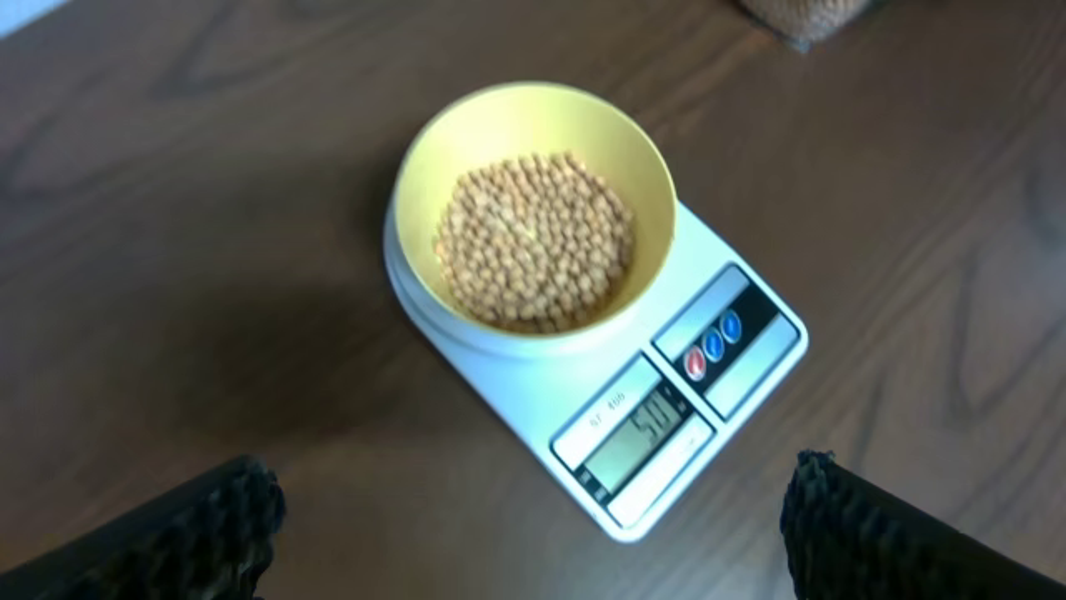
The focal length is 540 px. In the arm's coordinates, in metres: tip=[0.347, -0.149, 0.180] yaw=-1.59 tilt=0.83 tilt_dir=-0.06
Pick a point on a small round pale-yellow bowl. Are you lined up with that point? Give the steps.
Small round pale-yellow bowl: pixel (423, 159)
Spot straight below the gripper: (517, 506)
Offset right in the picture ≈ -0.048 m
Offset up in the picture ≈ 0.148 m
Picture right, in the arm's axes = (cos(yaw), sin(yaw)) = (cos(-1.59), sin(-1.59)) = (-0.019, -1.000)
Picture up, in the arm's axes = (-sin(yaw), cos(yaw)) = (1.000, -0.019)
Move = offset right × picture right + offset up × picture up = -0.048 × (-0.019, -1.000) + 0.148 × (1.000, -0.019) = (0.149, 0.045) m
New position = tip + move = (0.347, -0.149) + (0.149, 0.045) = (0.496, -0.104) m
Distance to move = √(0.149² + 0.045²) = 0.156 m
Lined up (within 0.02 m)? 0.156 ≥ 0.02, so no
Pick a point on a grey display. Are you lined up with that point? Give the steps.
Grey display: pixel (642, 424)
Spot straight below the gripper: (517, 506)
Offset right in the picture ≈ 0.060 m
Offset up in the picture ≈ 0.039 m
Picture right, in the arm's axes = (cos(yaw), sin(yaw)) = (cos(-1.59), sin(-1.59)) = (-0.019, -1.000)
Picture up, in the arm's axes = (-sin(yaw), cos(yaw)) = (1.000, -0.019)
Move = offset right × picture right + offset up × picture up = 0.060 × (-0.019, -1.000) + 0.039 × (1.000, -0.019) = (0.038, -0.061) m
New position = tip + move = (0.347, -0.149) + (0.038, -0.061) = (0.385, -0.210) m
Distance to move = √(0.038² + (-0.061)²) = 0.072 m
Lined up (within 0.02 m)? 0.072 ≥ 0.02, so no
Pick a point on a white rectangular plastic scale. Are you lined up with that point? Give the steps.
White rectangular plastic scale: pixel (498, 375)
Spot straight below the gripper: (517, 506)
Offset right in the picture ≈ -0.011 m
Offset up in the picture ≈ 0.061 m
Picture right, in the arm's axes = (cos(yaw), sin(yaw)) = (cos(-1.59), sin(-1.59)) = (-0.019, -1.000)
Picture up, in the arm's axes = (-sin(yaw), cos(yaw)) = (1.000, -0.019)
Move = offset right × picture right + offset up × picture up = -0.011 × (-0.019, -1.000) + 0.061 × (1.000, -0.019) = (0.061, 0.010) m
New position = tip + move = (0.347, -0.149) + (0.061, 0.010) = (0.408, -0.139) m
Distance to move = √(0.061² + 0.010²) = 0.062 m
Lined up (within 0.02 m)? 0.062 ≥ 0.02, so no
